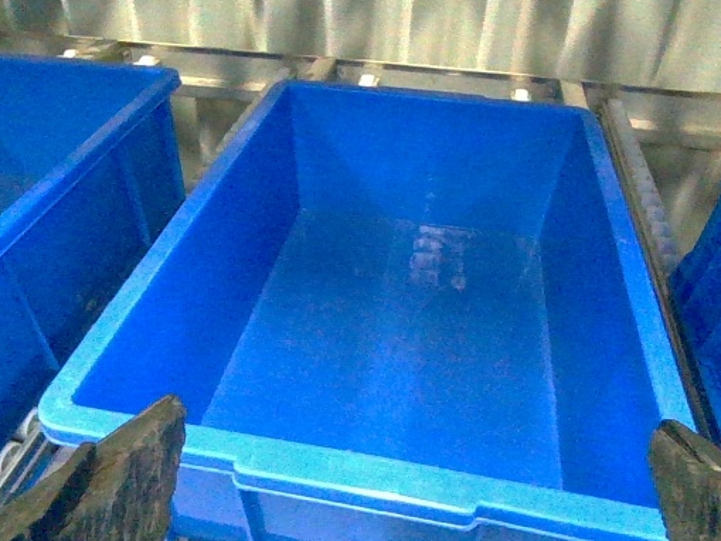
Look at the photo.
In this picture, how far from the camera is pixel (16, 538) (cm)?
The depth is 6.3 centimeters.
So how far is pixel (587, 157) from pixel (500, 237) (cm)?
About 17.4 centimeters.
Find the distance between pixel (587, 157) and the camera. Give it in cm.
Looks like 58.0 centimeters.
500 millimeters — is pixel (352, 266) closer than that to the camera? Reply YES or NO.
NO
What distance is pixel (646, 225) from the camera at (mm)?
Its depth is about 618 millimeters.
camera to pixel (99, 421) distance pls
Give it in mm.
Maybe 287 millimeters.
